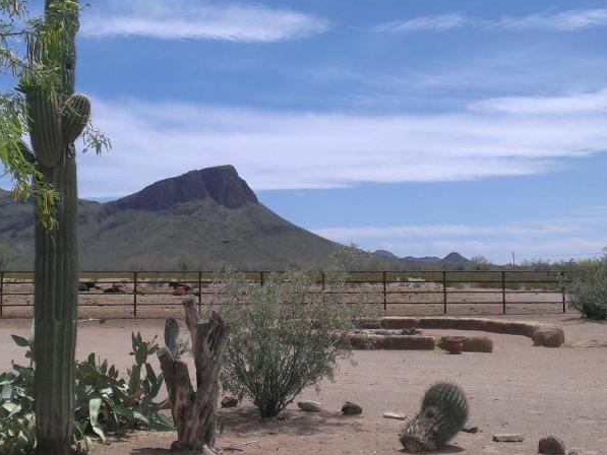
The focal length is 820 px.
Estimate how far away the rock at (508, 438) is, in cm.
885.2
